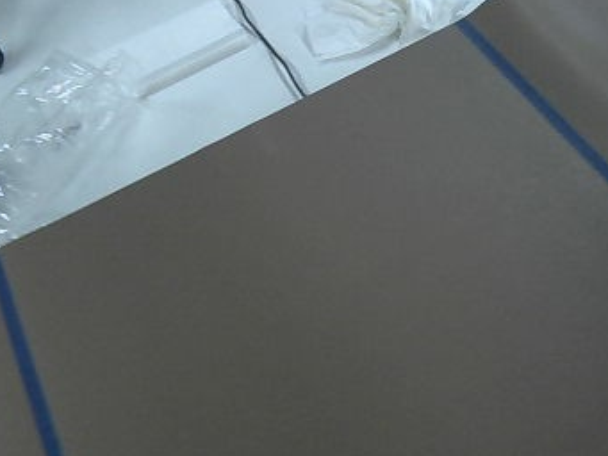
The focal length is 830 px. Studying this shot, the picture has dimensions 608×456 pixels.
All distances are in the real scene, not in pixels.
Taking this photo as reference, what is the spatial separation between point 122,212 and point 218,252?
0.083m

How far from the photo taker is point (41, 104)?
0.796m

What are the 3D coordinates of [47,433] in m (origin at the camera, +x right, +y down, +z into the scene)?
(-0.158, 0.127, 0.526)

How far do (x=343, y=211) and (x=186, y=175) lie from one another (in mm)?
123

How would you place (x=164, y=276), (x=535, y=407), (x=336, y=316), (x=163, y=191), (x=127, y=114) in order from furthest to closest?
(x=127, y=114) → (x=163, y=191) → (x=164, y=276) → (x=336, y=316) → (x=535, y=407)

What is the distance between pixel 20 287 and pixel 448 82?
344 millimetres

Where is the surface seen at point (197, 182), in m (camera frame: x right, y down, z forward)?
(-0.078, -0.033, 0.612)

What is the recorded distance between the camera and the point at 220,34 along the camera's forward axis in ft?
2.729

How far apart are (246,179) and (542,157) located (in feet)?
0.697

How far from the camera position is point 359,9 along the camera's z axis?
81.6 cm

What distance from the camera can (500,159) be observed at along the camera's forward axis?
0.580 meters

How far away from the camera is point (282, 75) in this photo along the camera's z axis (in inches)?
31.10

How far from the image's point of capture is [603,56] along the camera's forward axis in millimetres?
616

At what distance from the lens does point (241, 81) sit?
794 millimetres

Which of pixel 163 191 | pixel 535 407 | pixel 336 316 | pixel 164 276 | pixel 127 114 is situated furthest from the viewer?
pixel 127 114

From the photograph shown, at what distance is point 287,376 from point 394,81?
0.817 feet

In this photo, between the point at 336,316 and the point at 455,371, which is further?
the point at 336,316

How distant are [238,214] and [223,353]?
105 mm

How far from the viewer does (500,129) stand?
595 mm

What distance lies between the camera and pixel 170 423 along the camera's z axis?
516 millimetres

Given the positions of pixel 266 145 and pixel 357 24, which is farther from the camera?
pixel 357 24

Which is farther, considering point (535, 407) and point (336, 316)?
point (336, 316)

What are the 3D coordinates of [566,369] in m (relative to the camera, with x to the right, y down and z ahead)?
(0.157, 0.085, 0.492)
